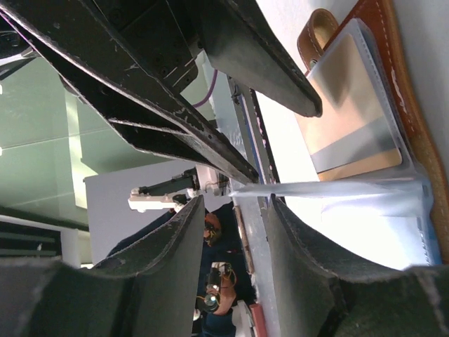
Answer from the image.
- In image terms, is the brown card holder near x=375, y=13 left of the end effector? Yes or no?
- No
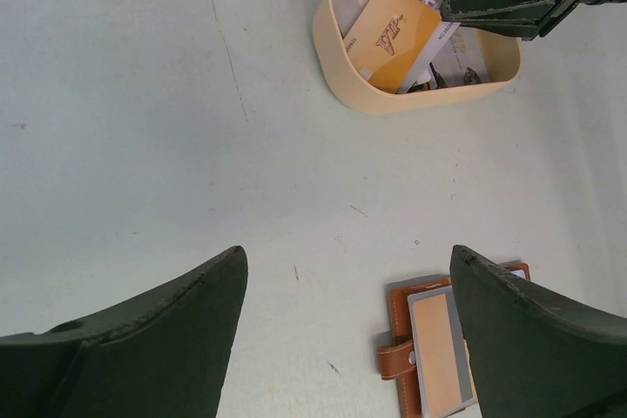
- In image terms, is the card holder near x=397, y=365 left of the end effector? Yes or no?
- No
